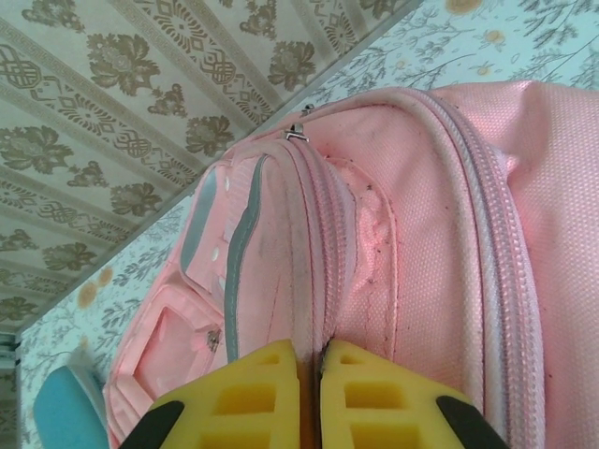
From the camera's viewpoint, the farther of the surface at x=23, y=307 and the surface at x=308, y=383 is the surface at x=23, y=307.
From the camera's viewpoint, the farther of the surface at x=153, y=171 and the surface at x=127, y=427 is the surface at x=153, y=171.
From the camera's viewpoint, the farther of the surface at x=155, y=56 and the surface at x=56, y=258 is the surface at x=56, y=258.
